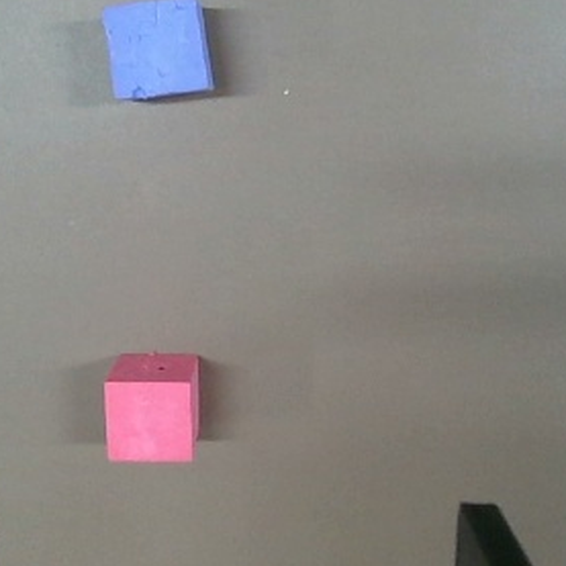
Query: how far away is the red-pink cube at (150, 407) from the purple-blue cube at (160, 50)
[metres] Roughly is fine.
Result: 0.24 metres
Query: Does the red-pink cube at (150, 407) fit in 0.035 metres of space side to side?
Result: no
